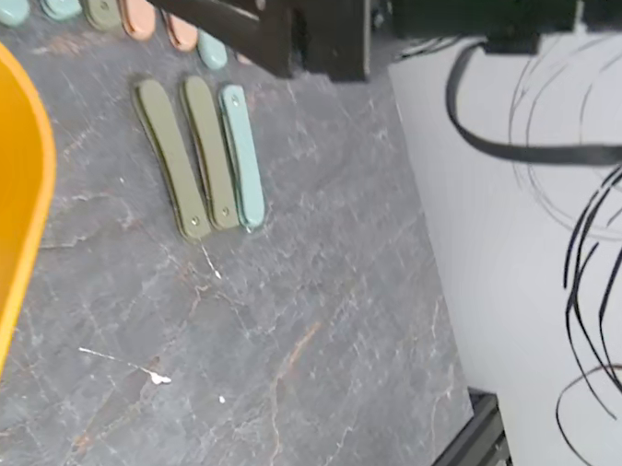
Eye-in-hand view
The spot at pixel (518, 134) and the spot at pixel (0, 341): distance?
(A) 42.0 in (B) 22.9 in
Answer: B
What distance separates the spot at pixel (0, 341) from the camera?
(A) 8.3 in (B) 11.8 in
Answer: A
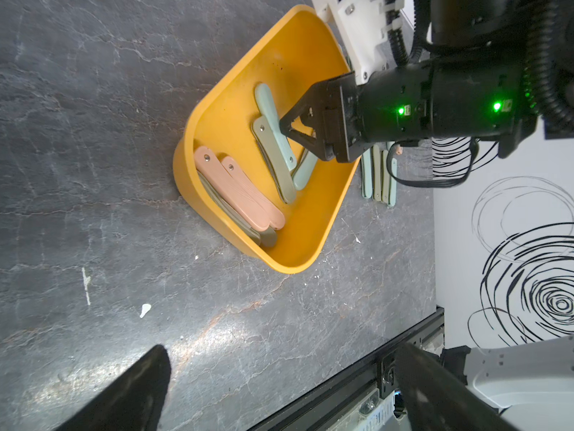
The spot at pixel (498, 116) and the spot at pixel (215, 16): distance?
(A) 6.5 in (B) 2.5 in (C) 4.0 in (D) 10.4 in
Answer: D
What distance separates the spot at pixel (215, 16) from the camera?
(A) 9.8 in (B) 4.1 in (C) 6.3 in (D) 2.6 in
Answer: A
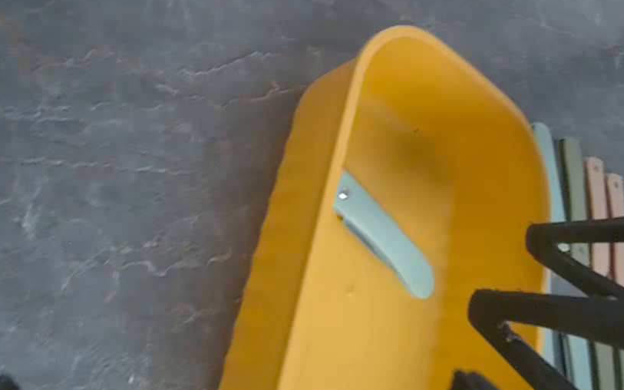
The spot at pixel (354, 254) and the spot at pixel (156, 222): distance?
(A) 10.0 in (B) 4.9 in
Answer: B
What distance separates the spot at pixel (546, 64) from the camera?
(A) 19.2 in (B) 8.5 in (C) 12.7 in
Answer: A
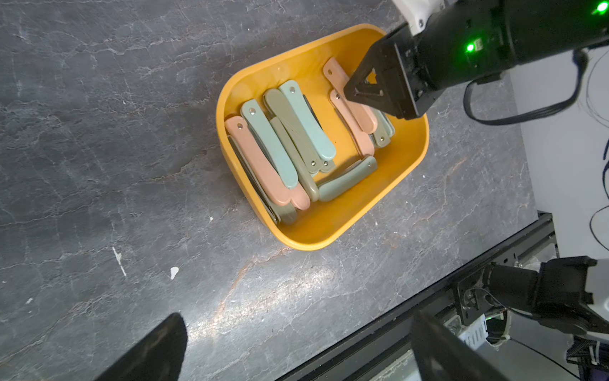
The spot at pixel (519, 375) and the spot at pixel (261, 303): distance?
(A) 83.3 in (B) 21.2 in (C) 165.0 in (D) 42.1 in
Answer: B
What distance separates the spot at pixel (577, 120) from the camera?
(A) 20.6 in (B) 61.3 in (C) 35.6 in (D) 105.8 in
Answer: A
